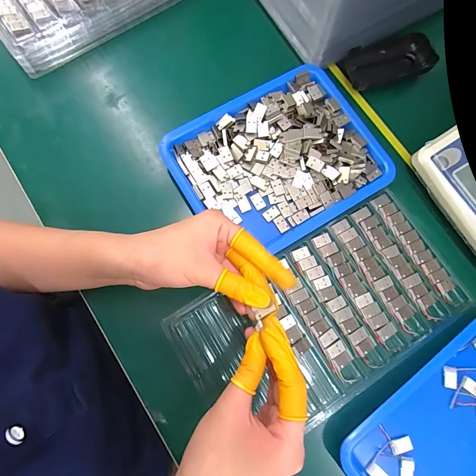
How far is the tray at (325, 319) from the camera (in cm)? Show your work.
Opposite edges: (199, 396), (436, 254)
Physical size ≈ 28.9 cm
Size in pixels = √((436 − 199)² + (396 − 254)²) = 276 px
Focal length ≈ 310 px
Depth = focal length × physical size ÷ size in pixels = 310 × 28.9 ÷ 276 = 32.5 cm
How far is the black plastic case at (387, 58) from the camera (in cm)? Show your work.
Opposite edges: (344, 74), (432, 46)
Physical size ≈ 11.5 cm
Size in pixels = √((432 − 344)² + (74 − 46)²) = 92 px
Depth = focal length × physical size ÷ size in pixels = 310 × 11.5 ÷ 92 = 38.8 cm
